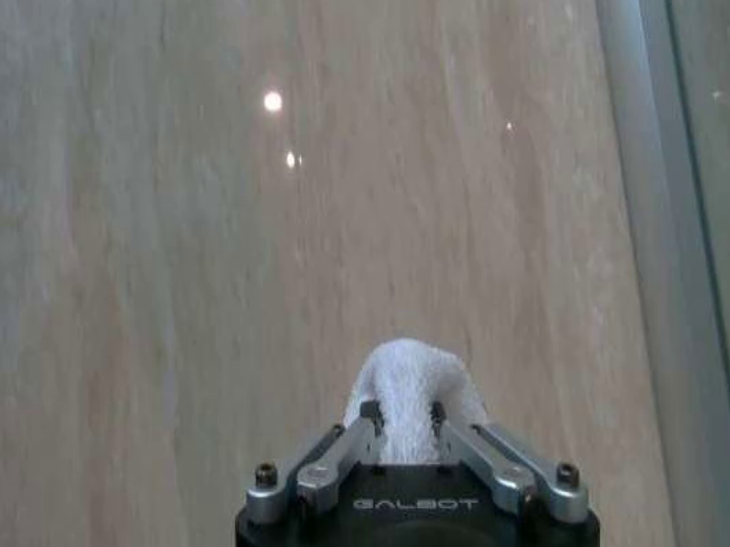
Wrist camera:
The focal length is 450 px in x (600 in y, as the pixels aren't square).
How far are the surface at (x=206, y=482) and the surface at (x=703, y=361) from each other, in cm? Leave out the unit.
32
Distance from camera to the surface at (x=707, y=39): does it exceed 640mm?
no
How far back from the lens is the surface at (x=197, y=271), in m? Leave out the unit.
0.30
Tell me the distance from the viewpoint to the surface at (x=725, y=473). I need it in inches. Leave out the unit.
10
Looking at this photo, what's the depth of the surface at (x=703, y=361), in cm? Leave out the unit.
27
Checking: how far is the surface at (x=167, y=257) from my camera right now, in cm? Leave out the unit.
30
